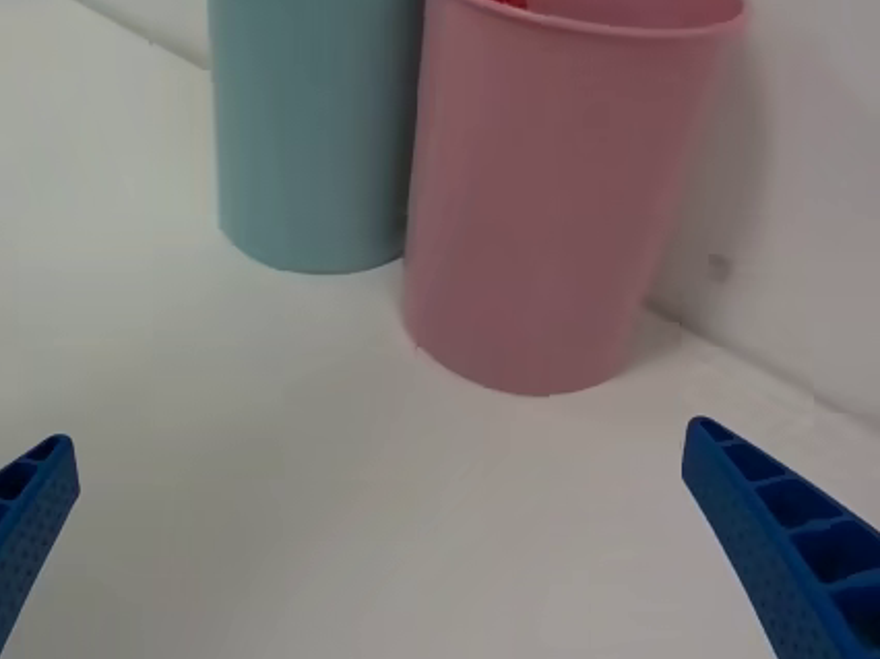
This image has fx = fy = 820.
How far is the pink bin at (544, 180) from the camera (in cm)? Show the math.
Actual size ~ 14.1 cm
Edges: (415, 157), (683, 175)
Size in pixels = sqrt((683 - 415)**2 + (175 - 157)**2) = 269 px
Distance from the camera = focal length * actual size / size in pixels = 820 * 14.1 / 269 = 43.0 cm
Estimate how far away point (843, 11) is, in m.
0.410
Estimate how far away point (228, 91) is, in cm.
51.1
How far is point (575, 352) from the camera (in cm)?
45.7
